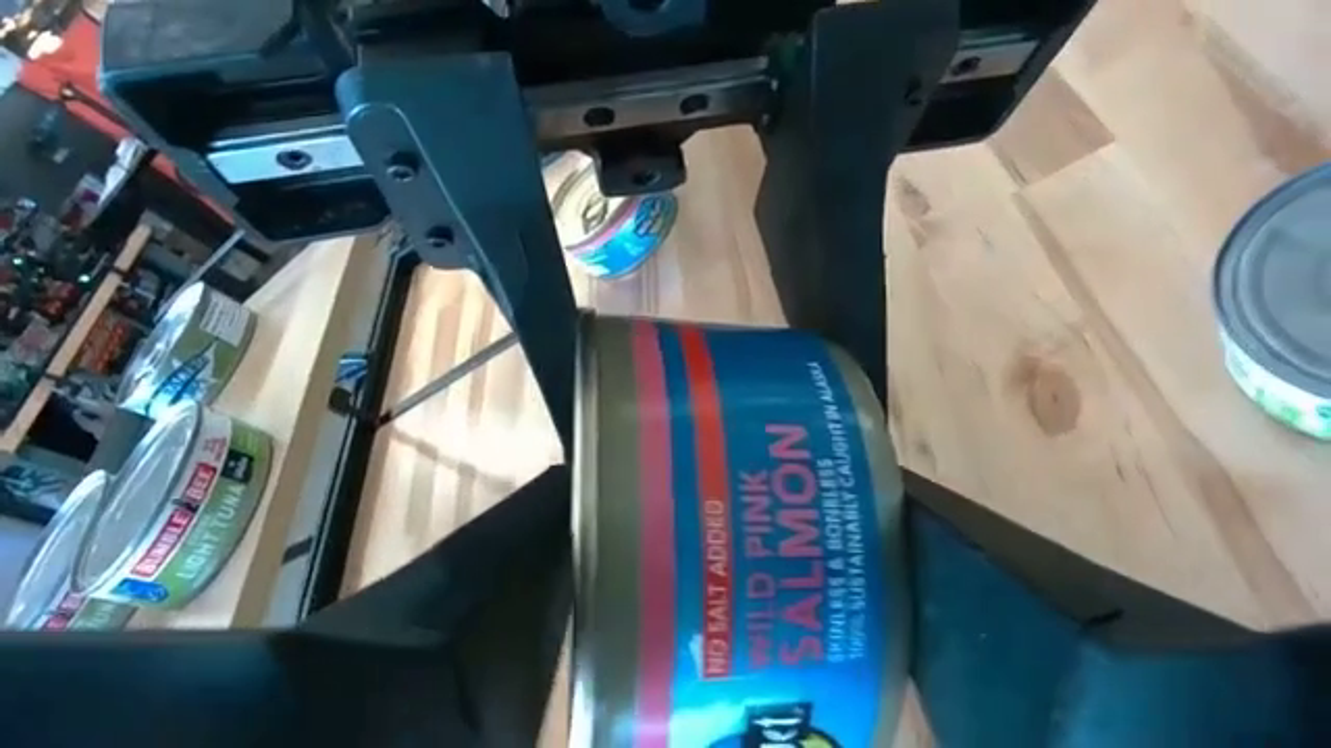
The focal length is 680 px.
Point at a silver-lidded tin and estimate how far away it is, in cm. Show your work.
Pixel: (181, 366)
Endpoints: (148, 416), (228, 297)
Size in the image = √((228 - 148)² + (416 - 297)²) = 143 px
Actual size ≈ 8.1 cm
Depth = focal length · actual size / size in the image = 680 · 8.1 / 143 = 38.5 cm
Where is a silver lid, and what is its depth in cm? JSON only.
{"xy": [140, 489], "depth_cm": 27.9}
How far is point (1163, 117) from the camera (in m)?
0.269
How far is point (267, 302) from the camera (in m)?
0.421
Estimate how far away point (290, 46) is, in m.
0.108
